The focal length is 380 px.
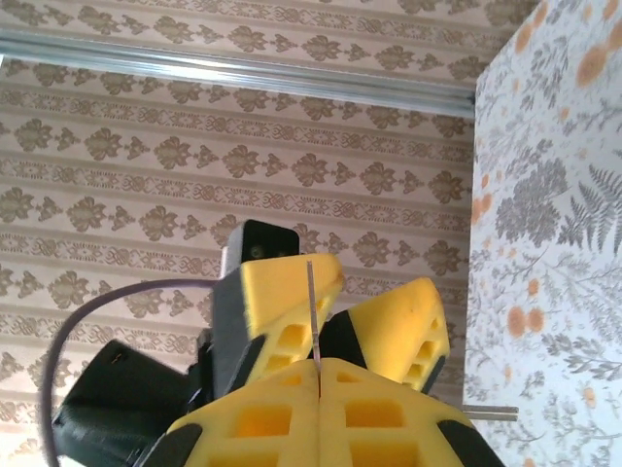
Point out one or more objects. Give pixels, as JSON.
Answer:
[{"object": "key", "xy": [312, 303]}]

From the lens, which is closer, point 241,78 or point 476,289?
point 476,289

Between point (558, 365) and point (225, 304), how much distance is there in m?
0.40

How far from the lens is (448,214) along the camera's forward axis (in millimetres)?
742

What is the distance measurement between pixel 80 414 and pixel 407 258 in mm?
604

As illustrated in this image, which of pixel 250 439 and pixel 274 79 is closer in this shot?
pixel 250 439

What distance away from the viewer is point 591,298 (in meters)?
0.36

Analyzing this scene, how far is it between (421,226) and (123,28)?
2.211 ft

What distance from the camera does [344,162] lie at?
2.470 ft

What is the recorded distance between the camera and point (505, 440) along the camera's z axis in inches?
18.69

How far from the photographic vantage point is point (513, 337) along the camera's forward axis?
0.49 m

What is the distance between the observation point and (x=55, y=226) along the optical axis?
71.4cm

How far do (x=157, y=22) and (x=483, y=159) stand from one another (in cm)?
62.2

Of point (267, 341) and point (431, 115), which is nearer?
point (267, 341)

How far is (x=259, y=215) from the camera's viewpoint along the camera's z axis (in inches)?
28.67

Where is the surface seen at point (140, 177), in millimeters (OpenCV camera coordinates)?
(-338, -108, 735)

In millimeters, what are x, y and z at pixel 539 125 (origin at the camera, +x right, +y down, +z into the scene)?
(290, -137, 482)

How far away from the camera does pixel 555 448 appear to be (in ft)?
1.27
